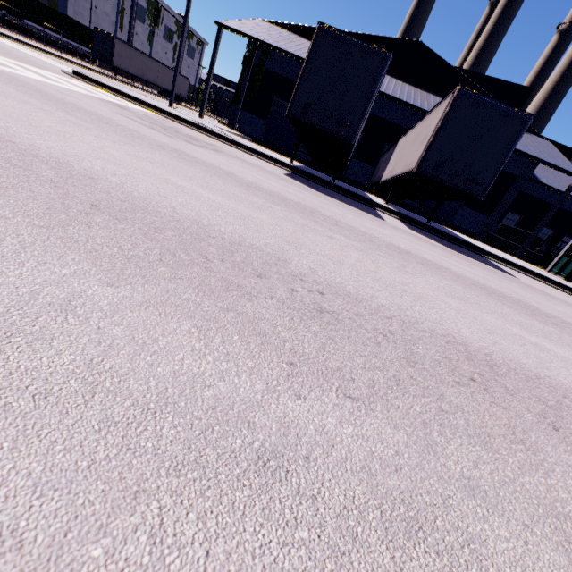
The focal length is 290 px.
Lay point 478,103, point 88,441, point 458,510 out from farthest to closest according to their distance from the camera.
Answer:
point 478,103 > point 458,510 > point 88,441

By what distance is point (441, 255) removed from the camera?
298 inches

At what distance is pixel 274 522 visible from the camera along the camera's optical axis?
86 cm

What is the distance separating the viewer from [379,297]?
2.91m

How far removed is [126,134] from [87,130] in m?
1.05

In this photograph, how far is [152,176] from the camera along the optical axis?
11.9 feet

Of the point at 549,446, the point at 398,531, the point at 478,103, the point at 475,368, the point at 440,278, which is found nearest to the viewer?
the point at 398,531

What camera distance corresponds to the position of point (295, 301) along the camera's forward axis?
84.0 inches

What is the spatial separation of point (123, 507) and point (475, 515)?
128 centimetres

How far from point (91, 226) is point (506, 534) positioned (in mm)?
2722

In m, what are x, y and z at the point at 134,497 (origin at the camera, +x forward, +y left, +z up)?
(0.78, 0.41, -0.58)

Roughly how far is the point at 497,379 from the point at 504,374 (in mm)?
200

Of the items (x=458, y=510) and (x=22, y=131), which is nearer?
(x=458, y=510)

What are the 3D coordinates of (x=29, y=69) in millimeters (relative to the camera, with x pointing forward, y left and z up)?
(8852, 7953, 6708)

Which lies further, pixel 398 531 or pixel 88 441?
pixel 398 531

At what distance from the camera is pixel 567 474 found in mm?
1581

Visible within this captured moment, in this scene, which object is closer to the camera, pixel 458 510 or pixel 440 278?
pixel 458 510

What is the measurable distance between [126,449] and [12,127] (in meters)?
4.15

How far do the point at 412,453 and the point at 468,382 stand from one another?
1.07m

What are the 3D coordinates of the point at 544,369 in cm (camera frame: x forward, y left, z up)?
(290, -263, -85)

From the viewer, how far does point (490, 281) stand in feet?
21.9

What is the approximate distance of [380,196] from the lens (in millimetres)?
21625

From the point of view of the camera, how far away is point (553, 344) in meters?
3.90
